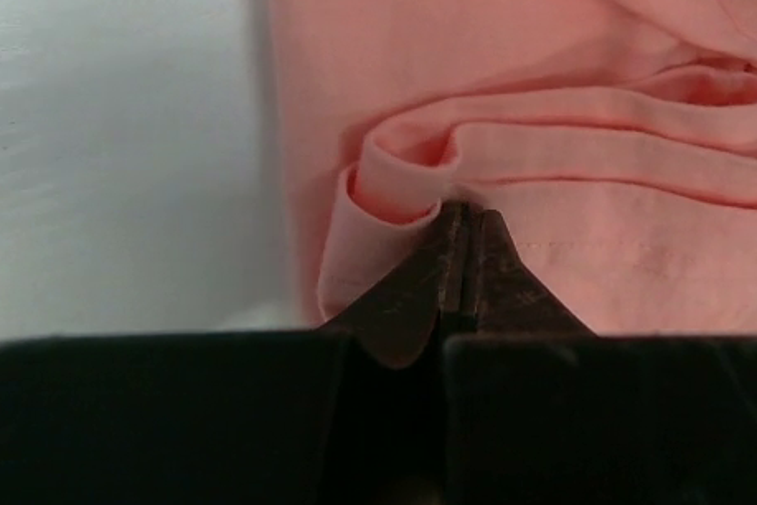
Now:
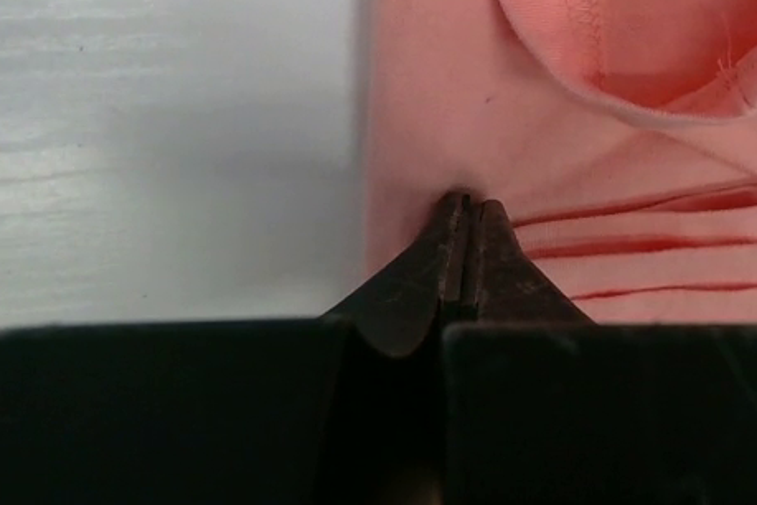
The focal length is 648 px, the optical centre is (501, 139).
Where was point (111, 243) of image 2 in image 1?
out of view
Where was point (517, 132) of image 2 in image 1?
hidden
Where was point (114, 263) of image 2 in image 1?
out of view
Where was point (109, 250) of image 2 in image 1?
out of view
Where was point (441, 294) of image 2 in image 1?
on the gripper
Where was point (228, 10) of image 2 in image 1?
hidden
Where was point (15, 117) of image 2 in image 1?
out of view
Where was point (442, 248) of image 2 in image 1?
on the gripper
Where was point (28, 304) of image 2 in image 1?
out of view
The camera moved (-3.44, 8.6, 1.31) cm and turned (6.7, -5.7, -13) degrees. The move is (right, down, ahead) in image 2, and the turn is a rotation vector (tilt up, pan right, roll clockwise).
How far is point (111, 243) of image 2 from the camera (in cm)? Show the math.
In image 1: out of view, so can't triangulate
Depth ≈ 12.3 cm
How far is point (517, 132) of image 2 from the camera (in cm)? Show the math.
In image 1: hidden, so can't triangulate
Depth ≈ 14.8 cm
